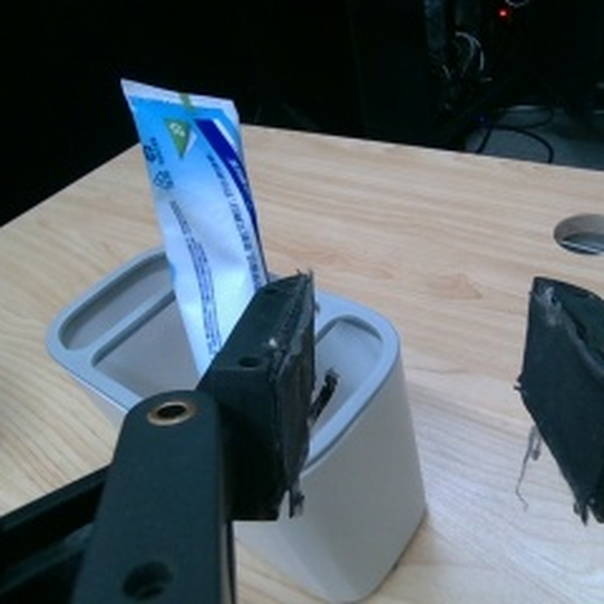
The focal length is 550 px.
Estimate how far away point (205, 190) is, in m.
0.202
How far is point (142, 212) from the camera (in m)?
0.528
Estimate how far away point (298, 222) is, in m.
0.470
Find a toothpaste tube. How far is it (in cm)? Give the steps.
Location: (187, 122)
Edges: (163, 227), (253, 204)
Span in pixels = √((253 − 163)² + (227 − 204)²) = 93 px
True span ≈ 3.7 cm
Depth = focal length × true span ÷ span in pixels = 550 × 3.7 ÷ 93 = 21.9 cm
